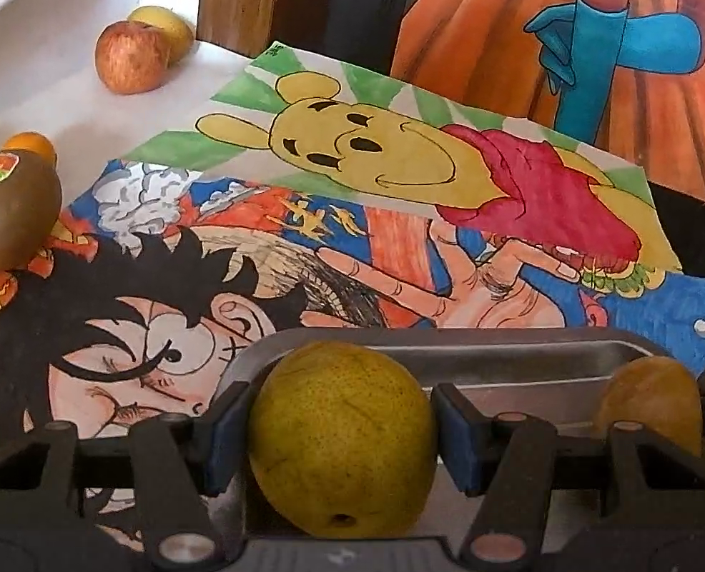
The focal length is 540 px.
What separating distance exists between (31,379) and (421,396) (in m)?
0.142

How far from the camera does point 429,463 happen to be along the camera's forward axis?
126mm

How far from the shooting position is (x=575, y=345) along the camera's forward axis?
0.717ft

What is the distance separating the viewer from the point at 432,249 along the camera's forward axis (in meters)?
0.258

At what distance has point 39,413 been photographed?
0.161m

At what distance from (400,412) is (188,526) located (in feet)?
0.221

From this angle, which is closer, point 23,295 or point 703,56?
point 23,295

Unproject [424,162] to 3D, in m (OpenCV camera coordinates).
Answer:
(0.052, -0.088, 0.371)

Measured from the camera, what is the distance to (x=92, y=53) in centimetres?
40.0

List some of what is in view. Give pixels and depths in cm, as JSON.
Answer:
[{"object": "apple", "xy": [131, 55], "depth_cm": 35.1}, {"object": "steel tray", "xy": [518, 363], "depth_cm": 21.3}, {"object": "yellow-green pear", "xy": [342, 434], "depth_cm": 11.8}]

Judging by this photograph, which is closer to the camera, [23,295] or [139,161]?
[23,295]

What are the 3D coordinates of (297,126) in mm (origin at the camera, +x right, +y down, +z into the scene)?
(-40, -117, 377)

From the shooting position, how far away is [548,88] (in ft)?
2.107

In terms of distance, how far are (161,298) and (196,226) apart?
0.178 ft

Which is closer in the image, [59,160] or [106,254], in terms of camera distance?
[106,254]

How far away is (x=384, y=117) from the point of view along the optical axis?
41.3 cm

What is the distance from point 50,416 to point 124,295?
0.224 feet

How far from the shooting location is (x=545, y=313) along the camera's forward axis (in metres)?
0.240
